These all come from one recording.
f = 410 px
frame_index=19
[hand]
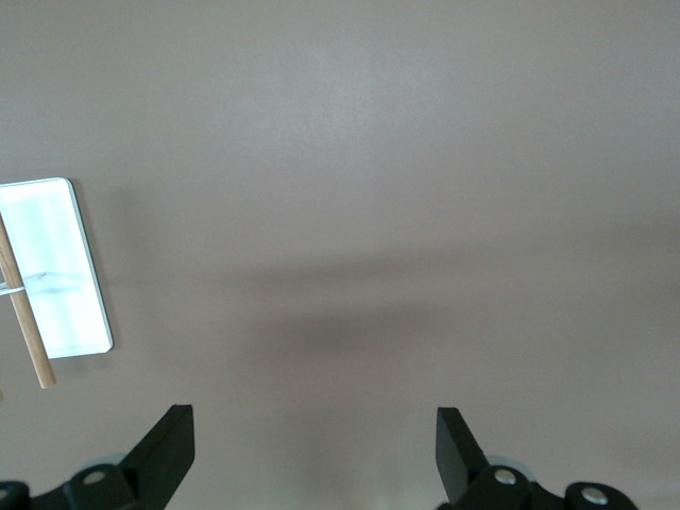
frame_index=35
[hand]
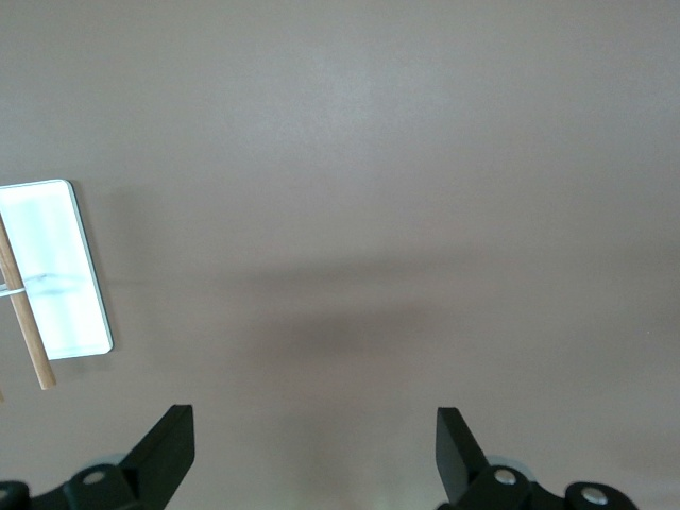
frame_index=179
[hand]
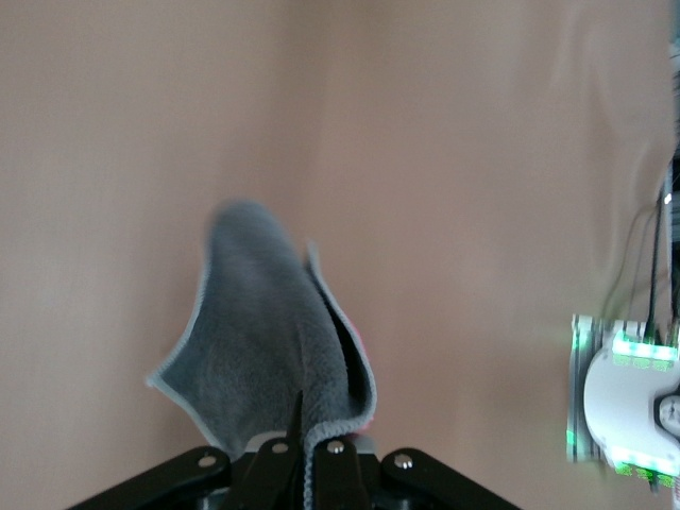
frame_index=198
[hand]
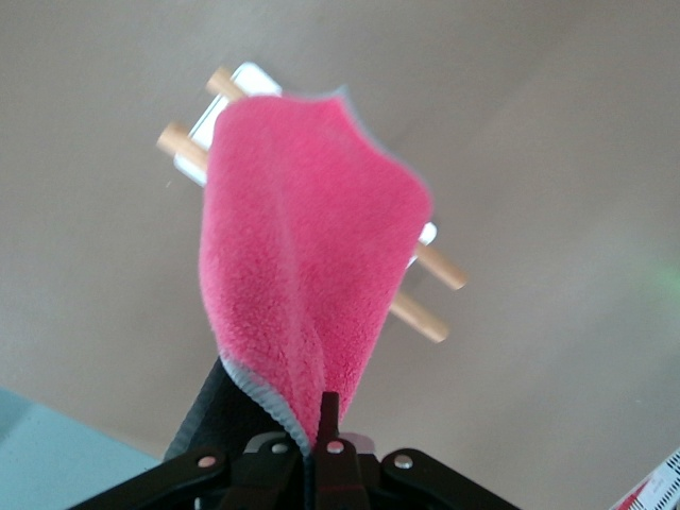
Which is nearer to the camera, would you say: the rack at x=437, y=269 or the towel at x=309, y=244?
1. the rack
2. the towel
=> 2. the towel
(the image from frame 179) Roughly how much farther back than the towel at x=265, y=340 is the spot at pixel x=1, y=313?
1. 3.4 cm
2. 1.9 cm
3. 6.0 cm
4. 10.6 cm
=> 3. 6.0 cm
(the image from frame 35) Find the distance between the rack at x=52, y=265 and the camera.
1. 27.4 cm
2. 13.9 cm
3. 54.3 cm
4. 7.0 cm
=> 3. 54.3 cm
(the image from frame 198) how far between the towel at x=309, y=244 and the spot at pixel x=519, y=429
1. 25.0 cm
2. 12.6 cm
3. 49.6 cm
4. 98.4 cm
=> 3. 49.6 cm
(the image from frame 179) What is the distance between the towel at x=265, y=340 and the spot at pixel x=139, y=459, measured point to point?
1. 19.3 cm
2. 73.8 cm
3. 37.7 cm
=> 1. 19.3 cm
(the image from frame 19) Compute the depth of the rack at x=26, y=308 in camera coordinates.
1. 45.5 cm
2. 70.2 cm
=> 1. 45.5 cm
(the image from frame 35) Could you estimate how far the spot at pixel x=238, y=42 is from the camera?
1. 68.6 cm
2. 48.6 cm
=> 2. 48.6 cm
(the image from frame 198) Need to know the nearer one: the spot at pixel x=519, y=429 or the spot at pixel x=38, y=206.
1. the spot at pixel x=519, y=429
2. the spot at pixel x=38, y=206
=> 2. the spot at pixel x=38, y=206
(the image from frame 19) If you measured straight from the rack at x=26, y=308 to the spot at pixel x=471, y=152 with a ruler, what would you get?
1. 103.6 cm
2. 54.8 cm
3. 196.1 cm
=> 2. 54.8 cm
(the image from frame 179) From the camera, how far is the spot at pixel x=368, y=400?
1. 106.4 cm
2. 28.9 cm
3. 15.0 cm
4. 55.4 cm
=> 3. 15.0 cm
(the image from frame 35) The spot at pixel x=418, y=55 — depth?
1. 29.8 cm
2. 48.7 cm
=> 2. 48.7 cm
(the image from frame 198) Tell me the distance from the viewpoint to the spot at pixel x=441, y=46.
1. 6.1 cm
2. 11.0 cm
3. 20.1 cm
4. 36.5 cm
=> 4. 36.5 cm
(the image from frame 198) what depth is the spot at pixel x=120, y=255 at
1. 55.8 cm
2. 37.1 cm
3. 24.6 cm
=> 2. 37.1 cm
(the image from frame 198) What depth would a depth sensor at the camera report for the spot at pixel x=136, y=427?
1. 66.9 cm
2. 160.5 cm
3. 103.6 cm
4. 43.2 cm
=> 4. 43.2 cm
